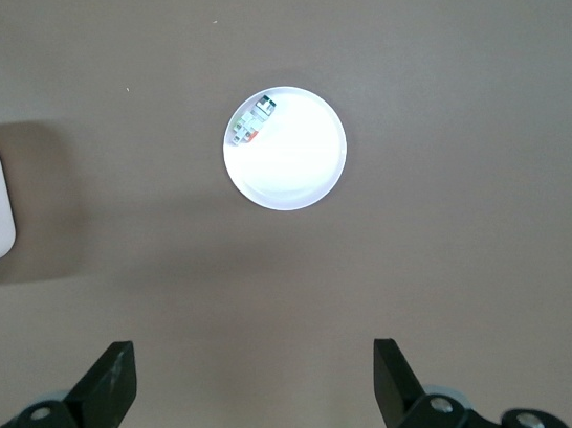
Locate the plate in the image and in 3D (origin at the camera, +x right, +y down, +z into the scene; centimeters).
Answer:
(300, 161), at (2.1, -8.1, 62.1)

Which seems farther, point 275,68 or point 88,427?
point 275,68

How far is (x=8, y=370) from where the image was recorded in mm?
699

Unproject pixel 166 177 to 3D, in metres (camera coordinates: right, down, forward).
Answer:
(-0.189, -0.058, 0.633)

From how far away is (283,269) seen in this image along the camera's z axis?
65.8cm

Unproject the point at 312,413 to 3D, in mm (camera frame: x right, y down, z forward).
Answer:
(46, 343, 705)

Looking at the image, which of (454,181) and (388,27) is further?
(454,181)

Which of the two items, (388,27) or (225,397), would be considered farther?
(225,397)

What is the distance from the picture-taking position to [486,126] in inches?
24.05

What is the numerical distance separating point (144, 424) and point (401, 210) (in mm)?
575

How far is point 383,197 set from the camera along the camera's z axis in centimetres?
63.3

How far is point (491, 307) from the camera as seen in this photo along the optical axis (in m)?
0.664

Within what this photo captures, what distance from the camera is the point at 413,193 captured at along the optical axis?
0.631 meters

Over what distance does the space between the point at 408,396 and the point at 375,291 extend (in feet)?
1.843

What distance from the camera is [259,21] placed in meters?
0.588

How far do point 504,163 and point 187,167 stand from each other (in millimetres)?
490

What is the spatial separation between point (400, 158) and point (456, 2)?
0.782 ft

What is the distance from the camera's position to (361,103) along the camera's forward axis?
60.7 centimetres
